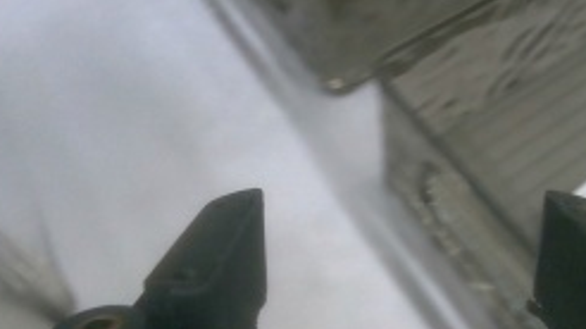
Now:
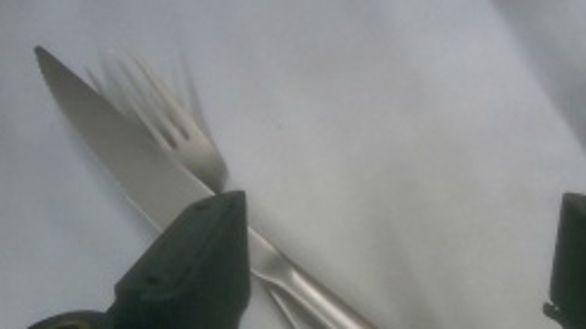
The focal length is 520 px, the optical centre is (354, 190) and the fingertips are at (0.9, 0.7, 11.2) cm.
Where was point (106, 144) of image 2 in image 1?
out of view
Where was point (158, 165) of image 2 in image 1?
[7, 311]
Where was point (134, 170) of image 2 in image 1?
out of view
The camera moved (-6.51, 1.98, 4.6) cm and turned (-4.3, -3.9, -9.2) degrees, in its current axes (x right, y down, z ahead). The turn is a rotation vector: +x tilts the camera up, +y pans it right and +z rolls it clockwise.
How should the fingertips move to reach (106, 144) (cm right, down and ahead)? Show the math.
Same point in image 1: out of view, so can't triangulate
Depth by eye ≈ 17.6 cm
Right of the camera = (x - centre x) × depth / focal length = (106 - 354) × 17.6 / 520 = -8.4 cm
Down from the camera = (y - centre y) × depth / focal length = (144 - 190) × 17.6 / 520 = -1.6 cm
Offset = (right, down, depth) - fingertips = (-8.4, -1.6, 17.6) - (0.9, 0.7, 11.2) = (-9.3, -2.3, 6.4) cm
Between the fingers? no
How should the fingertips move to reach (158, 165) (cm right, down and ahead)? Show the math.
Same point in image 1: (7, 311)
Lens distortion: small
Corrected for the turn = (7, 311) rotated by (4.3, 3.9, 9.2) degrees = (48, 215)
Shift in x = 48 - 158 = -110 px
Pixels from centre = 48 - 354 = -306 px
Depth = (focal length × move right - pixels from centre × move ahead) / shift = (520 × (-6.51) - (-306) × 4.6) / (-110) = (-3385.2 - (-1407.6)) / (-110) = -1977.6 / (-110) = 18.0 cm
Right of the camera = (x - centre x) × depth / focal length = (158 - 354) × 18.0 / 520 = -6.8 cm
Down from the camera = (y - centre y) × depth / focal length = (165 - 190) × 18.0 / 520 = -0.9 cm
Offset = (right, down, depth) - fingertips = (-6.8, -0.9, 18.0) - (0.9, 0.7, 11.2) = (-7.7, -1.6, 6.8) cm
Between the fingers? no
